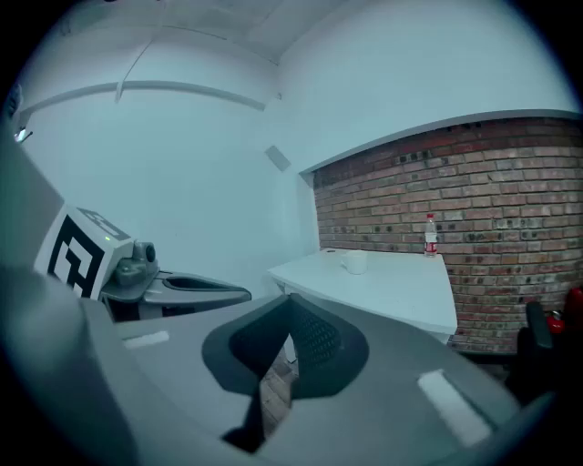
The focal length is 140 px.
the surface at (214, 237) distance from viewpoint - 84.0 centimetres
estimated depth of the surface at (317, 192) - 116.1 centimetres
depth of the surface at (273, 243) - 108.9 centimetres
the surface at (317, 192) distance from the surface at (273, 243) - 57.5 centimetres
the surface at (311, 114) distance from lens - 88.9 centimetres
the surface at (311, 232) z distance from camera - 116.2 centimetres
